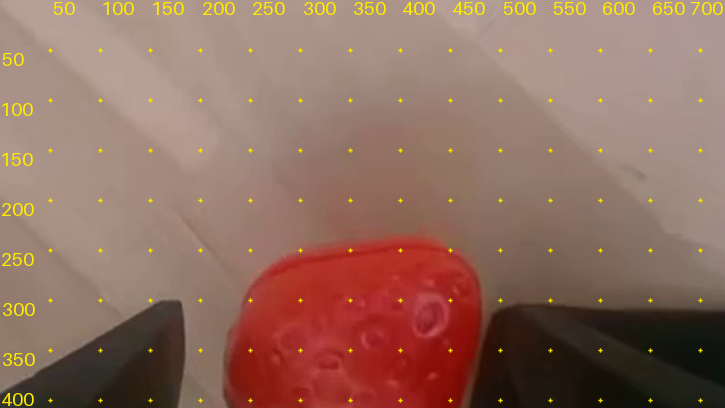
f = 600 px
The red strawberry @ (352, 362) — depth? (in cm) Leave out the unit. 9.4
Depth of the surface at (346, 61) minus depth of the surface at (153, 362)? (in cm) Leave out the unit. 5.0
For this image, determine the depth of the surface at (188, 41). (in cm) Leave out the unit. 13.0
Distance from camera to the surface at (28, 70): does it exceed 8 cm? Yes
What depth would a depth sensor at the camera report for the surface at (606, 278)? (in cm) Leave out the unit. 13.4
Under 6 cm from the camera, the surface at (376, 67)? No
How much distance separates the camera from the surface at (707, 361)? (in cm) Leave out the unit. 11.9
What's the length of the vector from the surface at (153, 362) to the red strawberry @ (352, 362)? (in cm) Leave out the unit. 3.1
